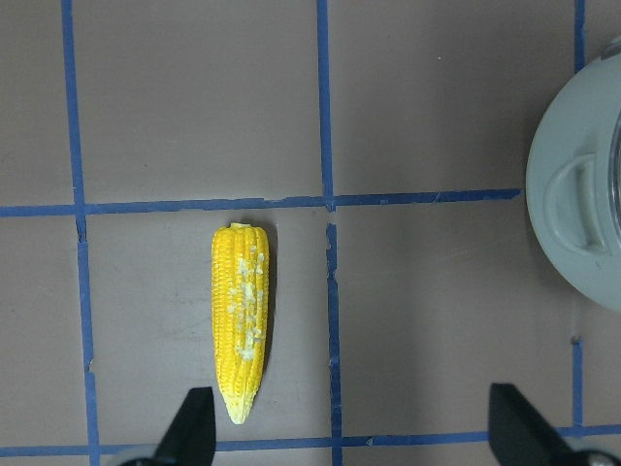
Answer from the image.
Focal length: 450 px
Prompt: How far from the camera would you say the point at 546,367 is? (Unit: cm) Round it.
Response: 44

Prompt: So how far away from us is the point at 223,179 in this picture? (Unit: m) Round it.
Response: 0.43

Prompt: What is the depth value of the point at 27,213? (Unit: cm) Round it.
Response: 43

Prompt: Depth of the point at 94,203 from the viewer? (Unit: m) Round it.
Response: 0.43

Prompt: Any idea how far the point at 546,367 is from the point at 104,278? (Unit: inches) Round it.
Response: 17

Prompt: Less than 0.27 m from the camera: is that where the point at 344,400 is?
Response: no

